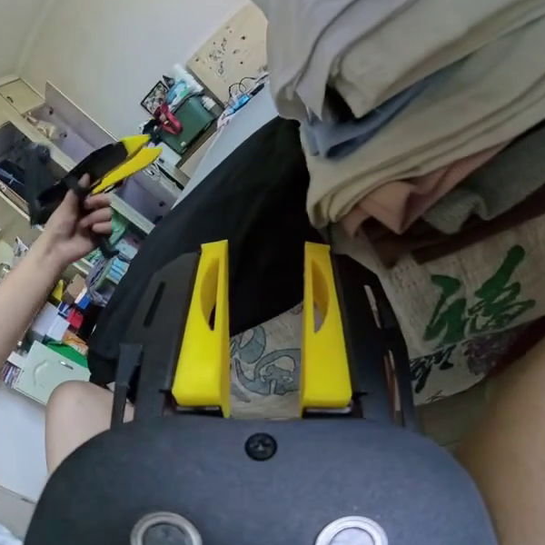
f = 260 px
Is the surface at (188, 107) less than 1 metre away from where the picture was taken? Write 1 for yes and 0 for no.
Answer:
0
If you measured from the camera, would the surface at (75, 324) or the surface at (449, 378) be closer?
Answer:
the surface at (449, 378)
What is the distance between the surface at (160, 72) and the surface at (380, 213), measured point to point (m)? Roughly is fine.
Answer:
3.2 metres
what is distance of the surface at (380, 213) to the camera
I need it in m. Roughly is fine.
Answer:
0.2 metres
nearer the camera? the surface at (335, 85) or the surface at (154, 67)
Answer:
the surface at (335, 85)
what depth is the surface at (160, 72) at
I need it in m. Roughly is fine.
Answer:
2.2 metres
